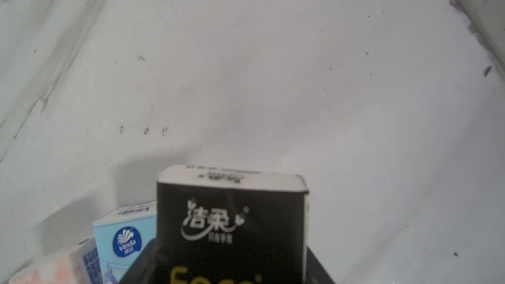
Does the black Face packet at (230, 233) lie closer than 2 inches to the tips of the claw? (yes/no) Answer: Yes.
